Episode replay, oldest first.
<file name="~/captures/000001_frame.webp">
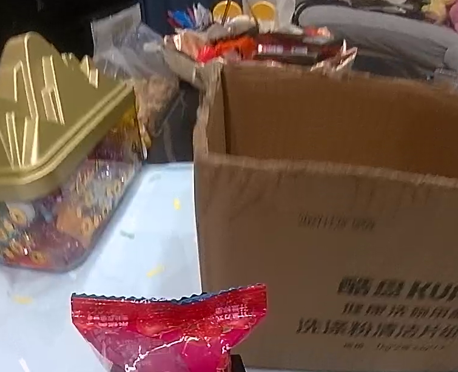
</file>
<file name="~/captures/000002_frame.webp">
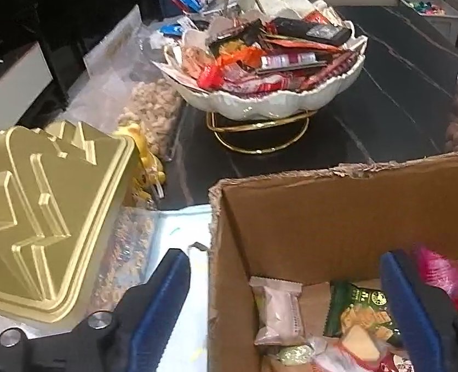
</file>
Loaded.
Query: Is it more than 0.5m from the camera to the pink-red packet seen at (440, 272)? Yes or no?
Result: No.
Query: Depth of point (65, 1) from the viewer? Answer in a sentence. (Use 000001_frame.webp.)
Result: The camera is 1.571m from point (65, 1).
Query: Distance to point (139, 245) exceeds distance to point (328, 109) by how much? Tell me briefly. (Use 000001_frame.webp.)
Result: Just about 0.055m.
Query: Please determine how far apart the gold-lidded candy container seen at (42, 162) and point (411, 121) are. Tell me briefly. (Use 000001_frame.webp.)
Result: Straight line: 0.280m.
